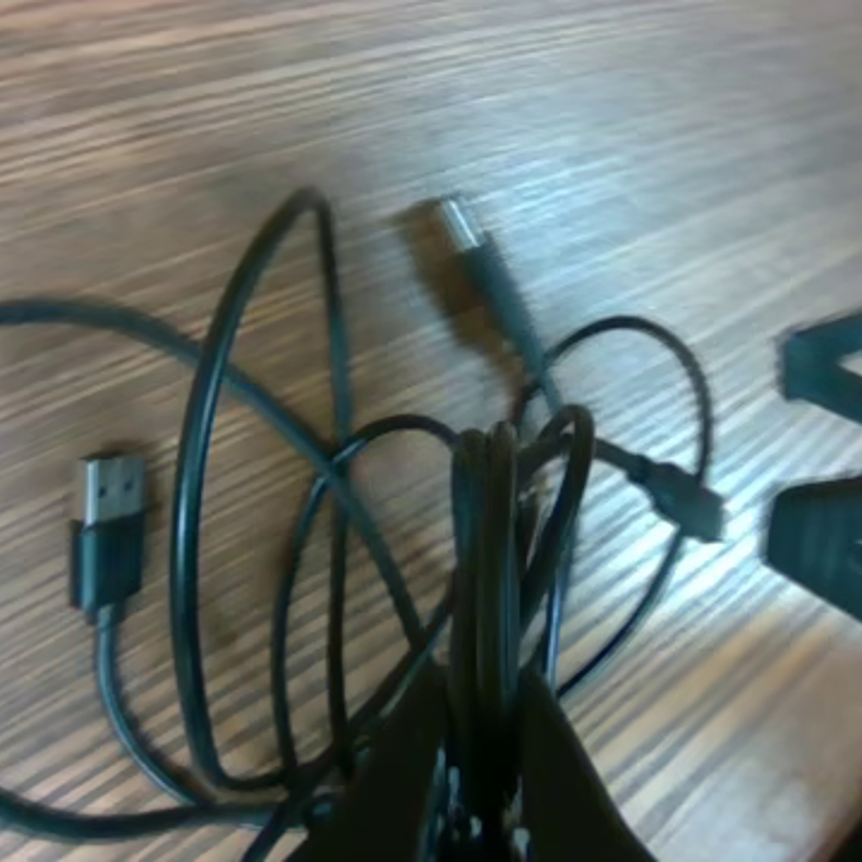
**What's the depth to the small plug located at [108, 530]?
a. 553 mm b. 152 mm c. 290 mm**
b.

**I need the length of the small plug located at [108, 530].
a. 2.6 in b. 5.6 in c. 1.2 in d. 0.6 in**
c.

